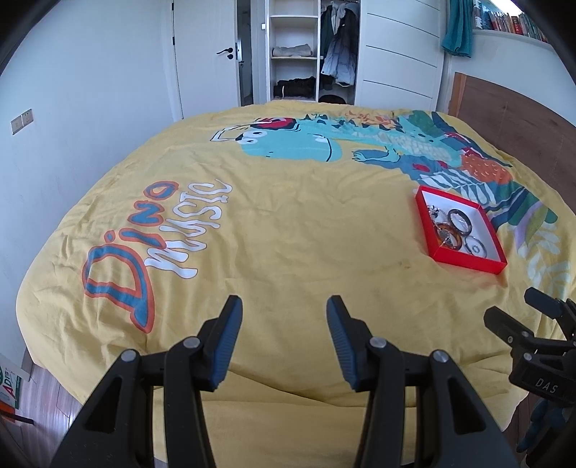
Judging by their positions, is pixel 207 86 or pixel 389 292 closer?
pixel 389 292

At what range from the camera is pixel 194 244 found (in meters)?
0.35

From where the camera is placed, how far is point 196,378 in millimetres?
62

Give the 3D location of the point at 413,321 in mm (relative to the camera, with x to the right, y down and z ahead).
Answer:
(180, 110, 257)

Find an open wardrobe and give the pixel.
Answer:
(310, 50)

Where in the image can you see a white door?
(212, 58)

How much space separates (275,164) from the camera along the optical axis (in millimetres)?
560

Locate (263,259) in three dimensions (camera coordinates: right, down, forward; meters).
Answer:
(-0.033, 0.025, 0.338)

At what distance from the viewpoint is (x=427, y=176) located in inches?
21.15

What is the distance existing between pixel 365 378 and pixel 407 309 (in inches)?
10.24

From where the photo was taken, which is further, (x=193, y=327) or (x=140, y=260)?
(x=140, y=260)

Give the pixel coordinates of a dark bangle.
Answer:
(460,220)

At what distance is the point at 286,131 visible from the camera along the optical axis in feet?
2.48

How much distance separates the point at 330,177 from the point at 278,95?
1461 mm

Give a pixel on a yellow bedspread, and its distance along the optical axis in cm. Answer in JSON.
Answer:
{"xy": [288, 230], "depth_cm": 38.8}

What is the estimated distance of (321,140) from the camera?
2.288 ft

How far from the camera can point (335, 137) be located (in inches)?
28.64

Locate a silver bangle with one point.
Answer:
[474,247]

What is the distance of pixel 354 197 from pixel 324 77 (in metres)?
1.46

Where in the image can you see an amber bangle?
(448, 236)

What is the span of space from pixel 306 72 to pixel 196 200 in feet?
5.83

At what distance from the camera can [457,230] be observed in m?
0.39

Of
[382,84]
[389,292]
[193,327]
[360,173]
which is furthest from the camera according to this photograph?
[382,84]
